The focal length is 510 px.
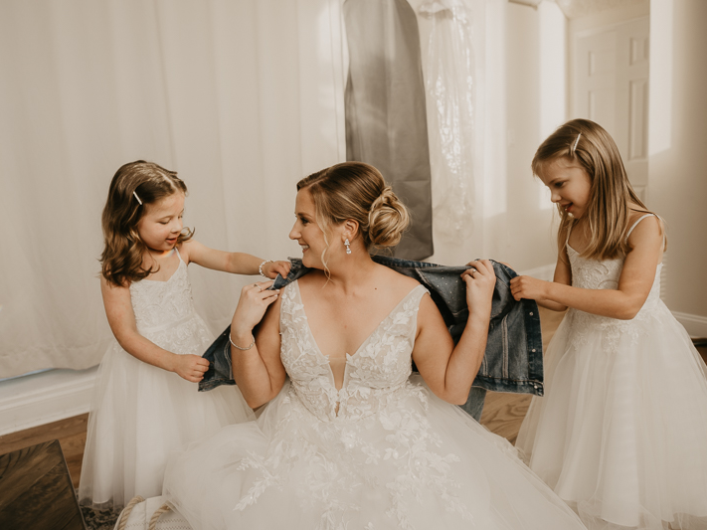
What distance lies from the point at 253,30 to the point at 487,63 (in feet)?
7.25

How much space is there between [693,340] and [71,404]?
3.82m

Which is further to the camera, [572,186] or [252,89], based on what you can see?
[252,89]

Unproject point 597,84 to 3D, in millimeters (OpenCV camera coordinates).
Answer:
(2275, -1692, 4828)

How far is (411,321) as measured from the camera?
53.2 inches

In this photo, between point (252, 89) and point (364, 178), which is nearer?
point (364, 178)

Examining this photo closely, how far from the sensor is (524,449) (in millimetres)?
2021

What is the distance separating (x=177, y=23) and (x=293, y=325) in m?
2.09

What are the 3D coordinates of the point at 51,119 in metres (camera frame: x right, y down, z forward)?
(-1.46, -0.70, 2.42)

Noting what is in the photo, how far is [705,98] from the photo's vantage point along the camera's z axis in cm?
333

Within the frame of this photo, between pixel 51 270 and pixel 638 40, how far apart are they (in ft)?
15.9

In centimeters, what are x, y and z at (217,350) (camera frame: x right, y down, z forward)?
(-42, 26, 154)

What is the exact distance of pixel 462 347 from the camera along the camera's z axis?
1.34 metres

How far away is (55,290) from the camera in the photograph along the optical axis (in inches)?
98.5

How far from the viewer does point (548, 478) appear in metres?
1.79

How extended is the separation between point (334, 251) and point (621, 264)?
98 centimetres

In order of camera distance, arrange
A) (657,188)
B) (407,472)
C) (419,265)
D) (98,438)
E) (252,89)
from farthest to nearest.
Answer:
1. (657,188)
2. (252,89)
3. (98,438)
4. (419,265)
5. (407,472)

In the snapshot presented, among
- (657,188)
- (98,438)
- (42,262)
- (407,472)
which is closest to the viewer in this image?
(407,472)

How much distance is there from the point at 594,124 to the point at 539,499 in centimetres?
113

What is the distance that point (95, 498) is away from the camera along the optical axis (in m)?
1.75

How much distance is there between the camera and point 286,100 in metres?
3.10

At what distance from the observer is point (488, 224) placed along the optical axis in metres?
4.47

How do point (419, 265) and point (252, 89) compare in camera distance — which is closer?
point (419, 265)
